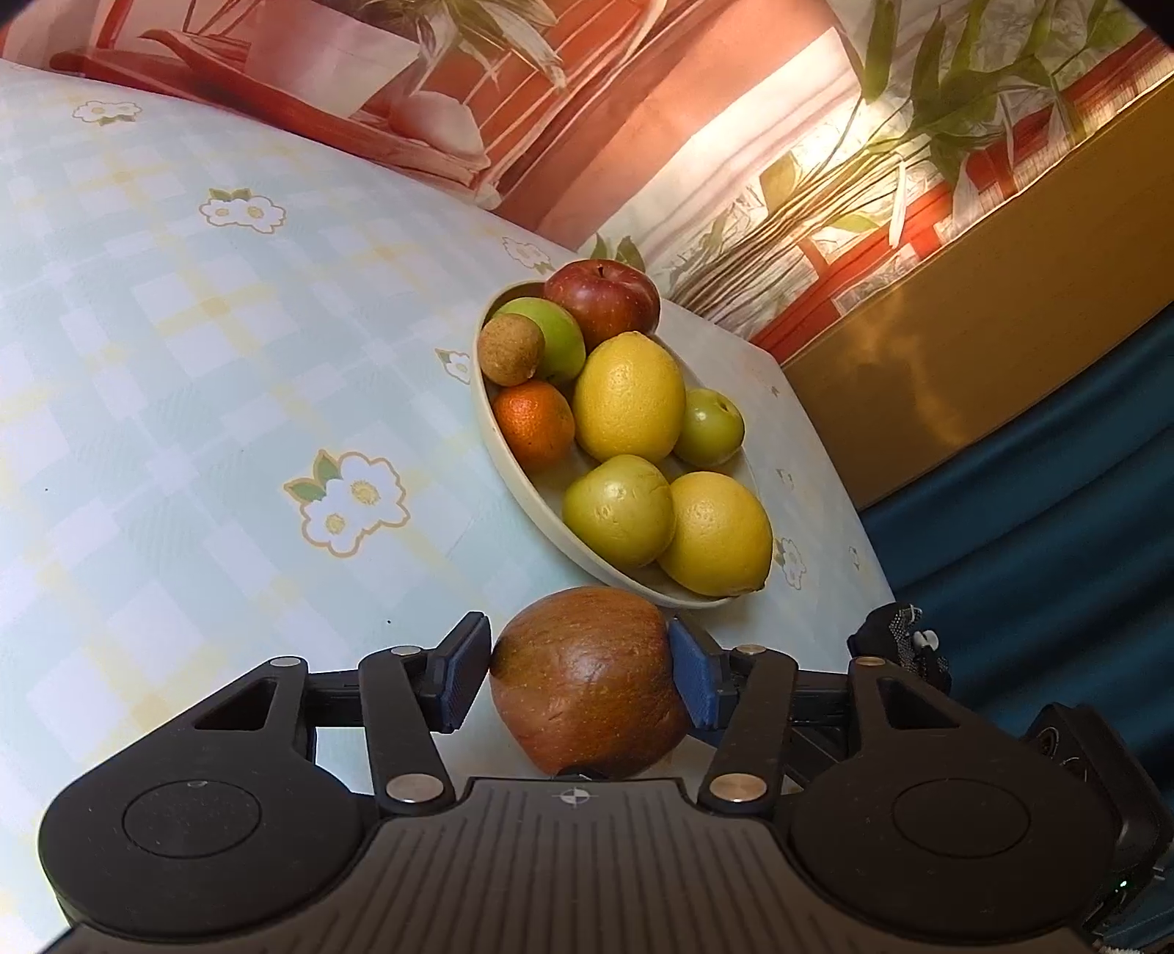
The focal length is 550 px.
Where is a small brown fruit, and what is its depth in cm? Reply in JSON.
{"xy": [511, 346], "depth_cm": 20.2}
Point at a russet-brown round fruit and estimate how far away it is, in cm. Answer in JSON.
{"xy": [580, 671], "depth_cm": 13.5}
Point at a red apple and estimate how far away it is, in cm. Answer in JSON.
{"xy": [609, 296], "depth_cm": 25.6}
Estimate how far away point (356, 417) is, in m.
0.195
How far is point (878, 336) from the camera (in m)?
0.687
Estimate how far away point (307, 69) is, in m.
0.289
